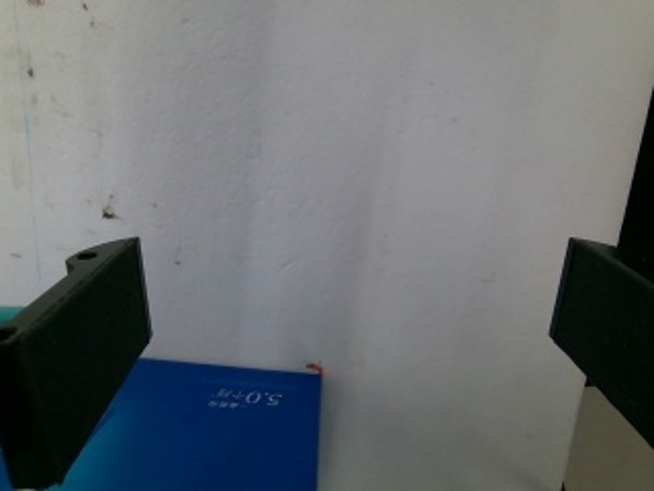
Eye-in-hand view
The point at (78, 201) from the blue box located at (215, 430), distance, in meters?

0.131 meters

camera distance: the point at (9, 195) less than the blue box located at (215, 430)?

no

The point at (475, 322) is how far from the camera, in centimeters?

22.9 centimeters

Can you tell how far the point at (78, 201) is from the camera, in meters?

0.216 meters

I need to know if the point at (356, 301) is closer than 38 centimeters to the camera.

yes

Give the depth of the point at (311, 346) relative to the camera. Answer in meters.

0.232 meters

